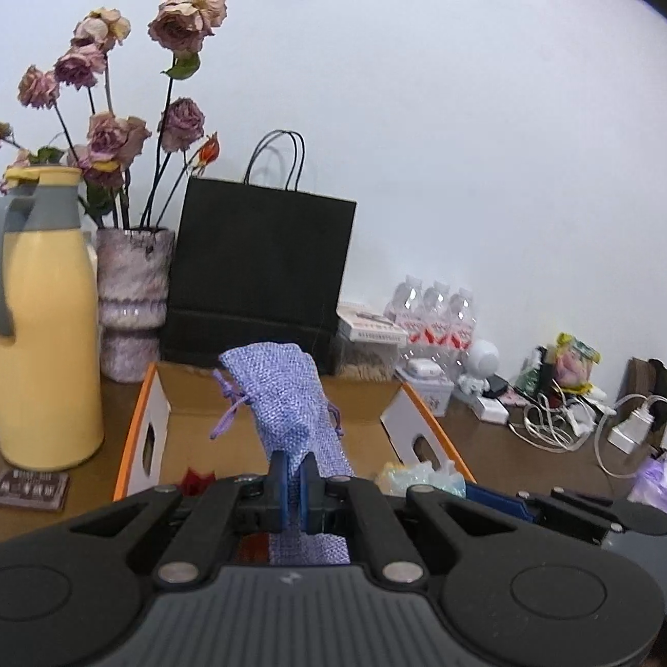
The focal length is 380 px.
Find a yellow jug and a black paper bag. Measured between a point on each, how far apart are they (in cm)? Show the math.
Yellow jug: pixel (40, 329), depth ~ 29.7 cm
Black paper bag: pixel (261, 277), depth ~ 54.7 cm
Gap across the image ~ 21.2 cm
Depth gap = 54.7 - 29.7 = 25.0 cm
Distance = sqrt(gap across the image**2 + depth gap**2) = sqrt(21.2**2 + 25.0**2) = 32.8 cm
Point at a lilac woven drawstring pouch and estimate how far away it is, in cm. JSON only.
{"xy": [287, 395], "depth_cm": 15.3}
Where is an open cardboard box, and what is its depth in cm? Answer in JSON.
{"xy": [194, 426], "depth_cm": 45.0}
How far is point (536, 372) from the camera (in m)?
0.77
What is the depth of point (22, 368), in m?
0.30
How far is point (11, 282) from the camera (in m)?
0.27
